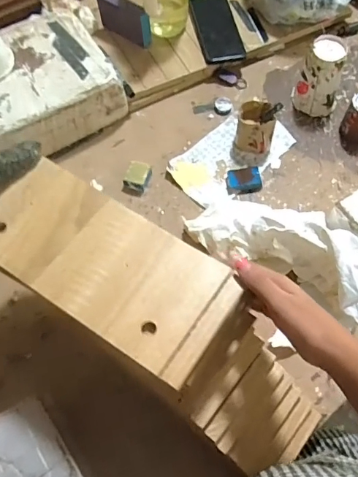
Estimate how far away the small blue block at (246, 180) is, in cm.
72.7
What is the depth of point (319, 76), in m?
0.749
